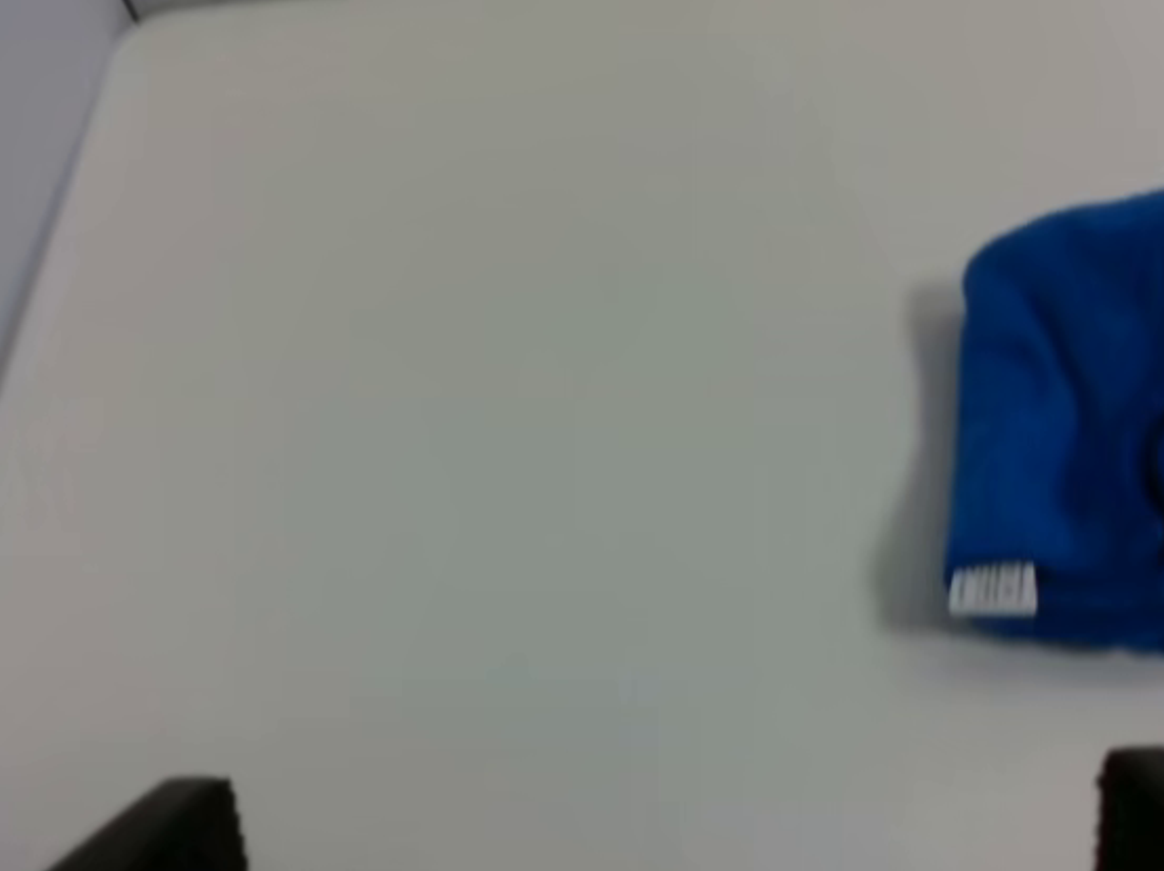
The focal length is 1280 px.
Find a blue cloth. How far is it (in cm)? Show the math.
Position in the image: (1110, 430)
Endpoints: (1061, 212), (1133, 648)
Size in pixels = sqrt((1133 - 1061)^2 + (648 - 212)^2) = 442 px
Actual size: about 14.4 cm
Distance from the camera = focal length * actual size / size in pixels = 1280 * 14.4 / 442 = 41.7 cm
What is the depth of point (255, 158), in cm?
58.2
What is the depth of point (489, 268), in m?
0.523
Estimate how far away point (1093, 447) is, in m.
0.389
